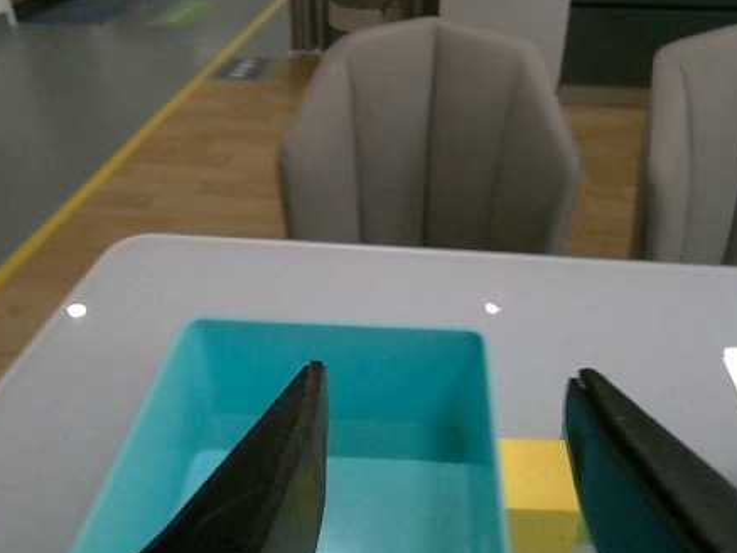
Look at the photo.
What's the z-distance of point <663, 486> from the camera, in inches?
2.9 in
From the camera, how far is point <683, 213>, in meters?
0.919 m
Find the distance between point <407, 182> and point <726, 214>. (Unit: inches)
18.0 in
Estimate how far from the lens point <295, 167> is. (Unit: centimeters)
92.2 cm
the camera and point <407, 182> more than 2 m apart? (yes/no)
no
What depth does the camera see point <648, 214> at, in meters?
0.931 m
